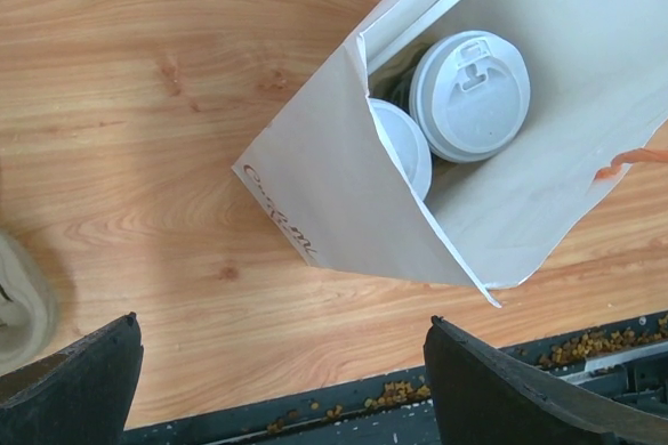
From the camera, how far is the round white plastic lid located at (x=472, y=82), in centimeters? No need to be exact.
34 cm.
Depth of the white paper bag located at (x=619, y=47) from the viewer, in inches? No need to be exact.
12 in.
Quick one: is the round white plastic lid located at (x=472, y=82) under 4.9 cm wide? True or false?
False.
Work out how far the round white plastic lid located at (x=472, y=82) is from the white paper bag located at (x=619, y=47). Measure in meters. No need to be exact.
0.09 m.
